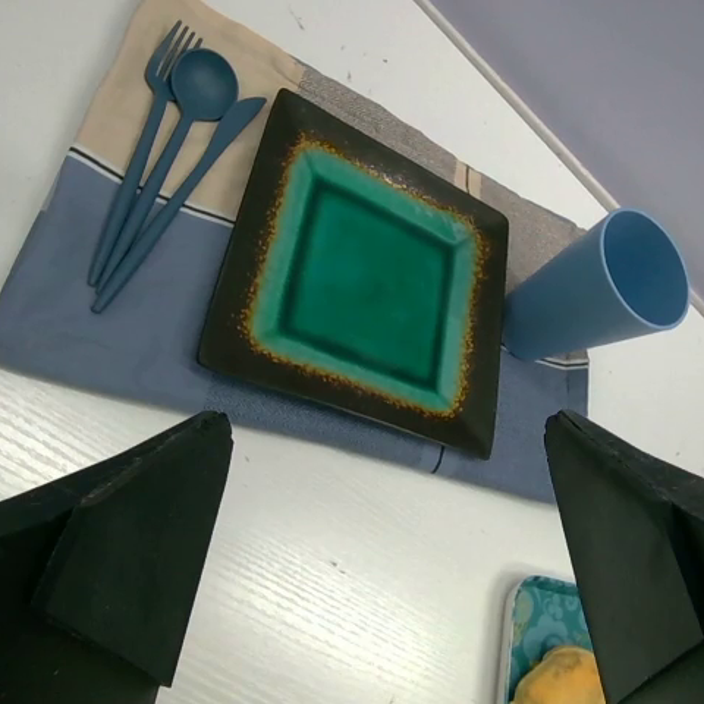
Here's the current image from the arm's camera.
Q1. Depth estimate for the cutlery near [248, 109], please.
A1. 0.370 m

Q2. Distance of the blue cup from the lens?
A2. 0.356 m

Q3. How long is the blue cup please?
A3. 0.128 m

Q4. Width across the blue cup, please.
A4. 0.073 m

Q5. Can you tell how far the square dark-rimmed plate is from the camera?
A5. 0.381 m

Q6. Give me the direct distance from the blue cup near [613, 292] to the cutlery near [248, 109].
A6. 0.261 m

